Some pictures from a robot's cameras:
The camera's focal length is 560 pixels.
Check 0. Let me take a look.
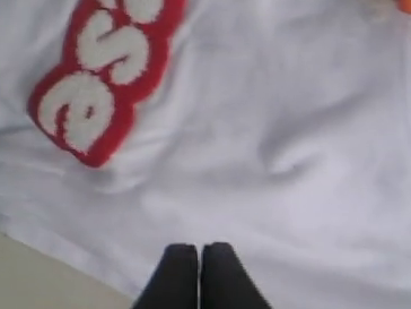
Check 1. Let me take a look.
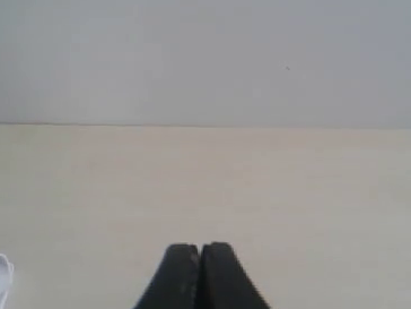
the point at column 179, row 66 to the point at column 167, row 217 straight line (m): 0.176
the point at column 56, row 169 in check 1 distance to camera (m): 0.590
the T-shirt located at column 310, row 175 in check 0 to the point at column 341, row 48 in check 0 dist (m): 0.065
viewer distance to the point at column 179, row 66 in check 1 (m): 0.608
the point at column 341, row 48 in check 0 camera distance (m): 0.277
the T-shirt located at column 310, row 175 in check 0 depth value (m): 0.281
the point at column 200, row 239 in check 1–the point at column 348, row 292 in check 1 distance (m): 0.133
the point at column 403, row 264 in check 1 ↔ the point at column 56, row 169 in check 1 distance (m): 0.351
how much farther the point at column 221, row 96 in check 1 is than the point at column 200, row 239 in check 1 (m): 0.130
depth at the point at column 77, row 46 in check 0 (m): 0.313
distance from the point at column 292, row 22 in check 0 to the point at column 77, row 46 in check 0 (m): 0.122
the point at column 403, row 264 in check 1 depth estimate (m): 0.483
